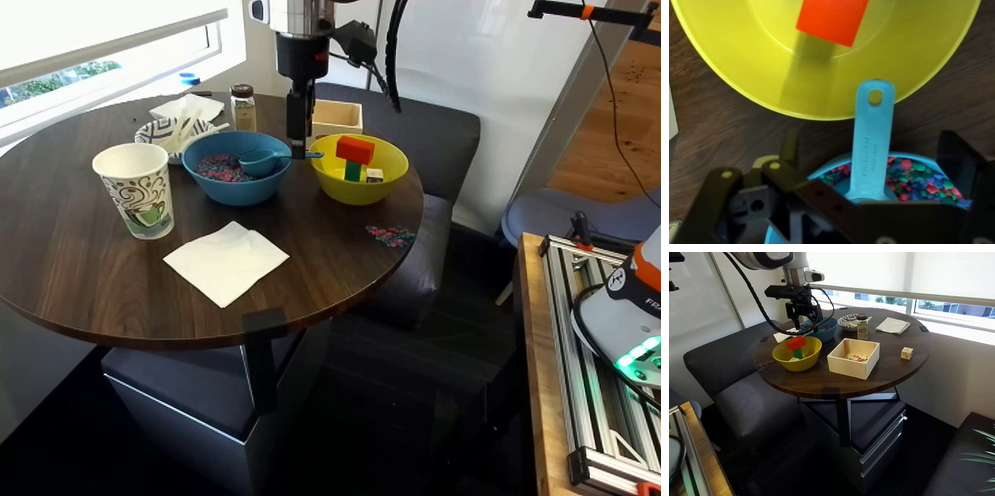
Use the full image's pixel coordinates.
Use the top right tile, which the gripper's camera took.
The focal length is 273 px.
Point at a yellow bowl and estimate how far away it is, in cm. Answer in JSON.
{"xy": [732, 56], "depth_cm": 17.5}
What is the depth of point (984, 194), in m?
0.091
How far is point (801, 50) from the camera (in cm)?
21.8
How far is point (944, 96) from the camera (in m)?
0.241
